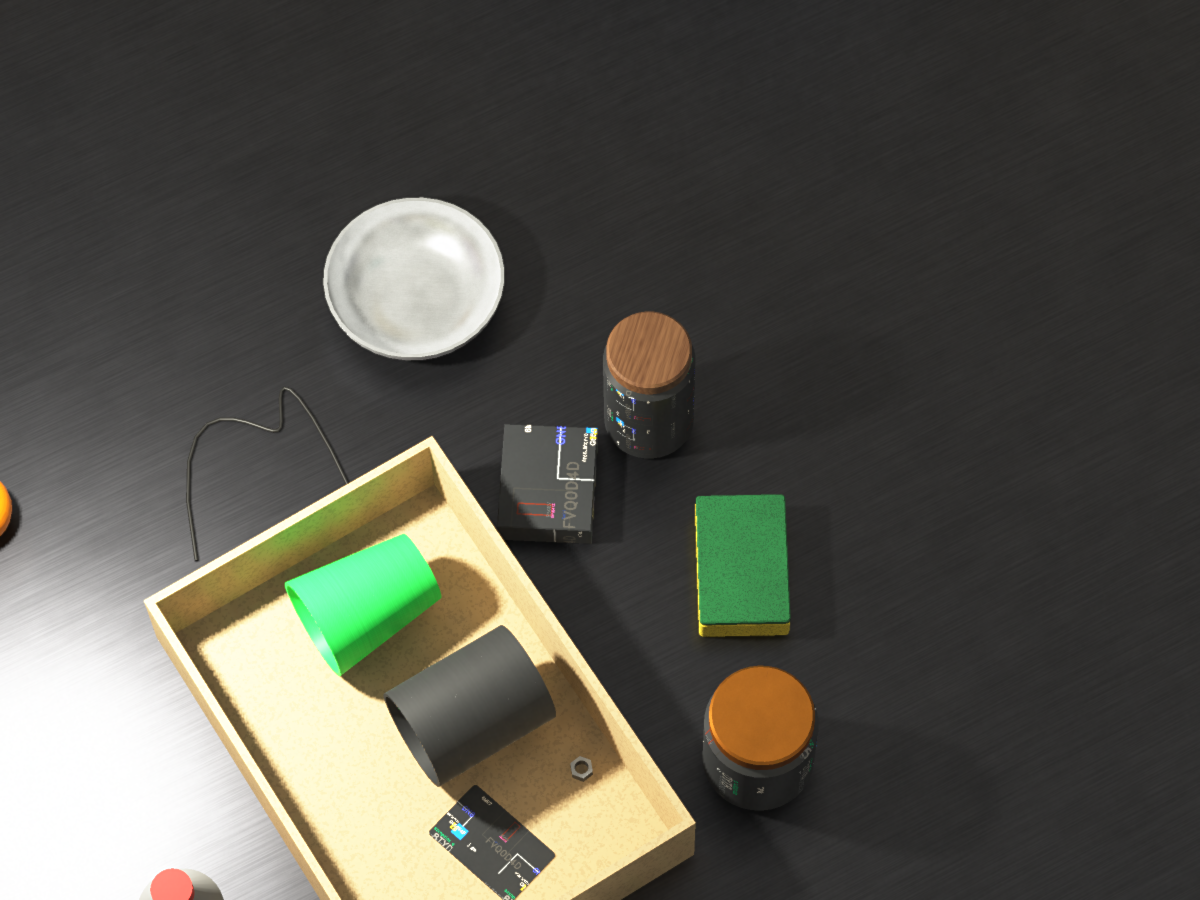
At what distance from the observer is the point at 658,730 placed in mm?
2622

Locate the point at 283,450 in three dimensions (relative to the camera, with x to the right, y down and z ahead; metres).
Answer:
(-0.257, 0.000, 2.729)

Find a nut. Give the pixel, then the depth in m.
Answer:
(579, 762), 2.604 m

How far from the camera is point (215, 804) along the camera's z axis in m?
2.60

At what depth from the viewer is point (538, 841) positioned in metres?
2.58

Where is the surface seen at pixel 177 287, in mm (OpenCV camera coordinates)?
(-351, -135, 2793)

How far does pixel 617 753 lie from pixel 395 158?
56.8 cm

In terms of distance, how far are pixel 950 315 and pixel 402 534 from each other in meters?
0.50

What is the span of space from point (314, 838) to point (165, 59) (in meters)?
0.72

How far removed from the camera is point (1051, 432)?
8.949ft

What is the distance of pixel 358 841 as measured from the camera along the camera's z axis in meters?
2.58

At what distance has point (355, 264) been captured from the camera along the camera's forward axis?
2.78 metres

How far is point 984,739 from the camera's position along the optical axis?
8.583ft

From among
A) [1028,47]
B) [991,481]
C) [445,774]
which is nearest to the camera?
[445,774]

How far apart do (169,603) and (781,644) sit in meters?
0.48

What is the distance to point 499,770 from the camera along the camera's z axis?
2.61m

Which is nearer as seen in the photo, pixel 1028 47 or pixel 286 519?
pixel 286 519

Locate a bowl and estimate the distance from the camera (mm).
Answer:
(414, 278), 2790 mm

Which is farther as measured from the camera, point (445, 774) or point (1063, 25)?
point (1063, 25)
